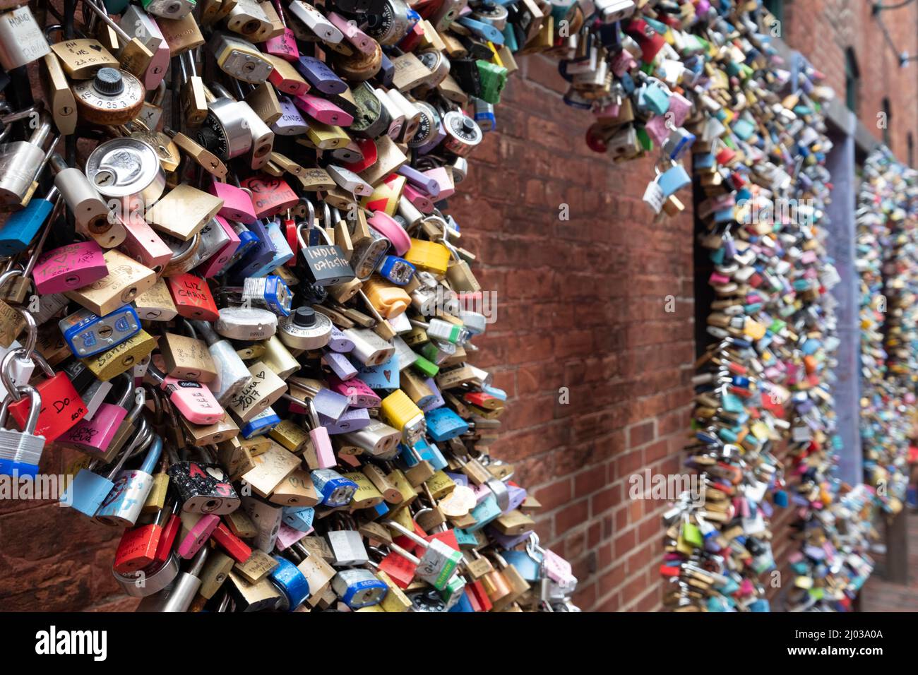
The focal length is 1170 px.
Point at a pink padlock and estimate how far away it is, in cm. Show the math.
Location: (98, 426)
Endpoints: (72, 449), (133, 391)
Size in pixels = √((133 − 72)² + (449 − 391)²) = 84 px
True size ≈ 5.0 cm
Distance = focal length × true size ÷ size in pixels = 1170 × 5.0 ÷ 84 = 69.6 cm
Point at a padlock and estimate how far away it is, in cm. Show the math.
Location: (130, 491)
Endpoints: (107, 524), (162, 439)
Size in pixels = √((162 − 107)² + (524 − 439)²) = 101 px
True size ≈ 6.0 cm
Distance = focal length × true size ÷ size in pixels = 1170 × 6.0 ÷ 101 = 69.5 cm
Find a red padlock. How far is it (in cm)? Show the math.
Location: (51, 404)
Endpoints: (45, 442), (51, 366)
Size in pixels = √((51 − 45)² + (442 − 366)²) = 76 px
True size ≈ 4.3 cm
Distance = focal length × true size ÷ size in pixels = 1170 × 4.3 ÷ 76 = 66.2 cm
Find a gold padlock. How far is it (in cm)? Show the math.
Location: (115, 284)
Endpoints: (80, 304), (147, 267)
Size in pixels = √((147 − 80)² + (304 − 267)²) = 77 px
True size ≈ 4.5 cm
Distance = focal length × true size ÷ size in pixels = 1170 × 4.5 ÷ 77 = 68.4 cm
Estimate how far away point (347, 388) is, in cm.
83.4
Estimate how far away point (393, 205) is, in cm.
89.7
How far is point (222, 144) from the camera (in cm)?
76.6
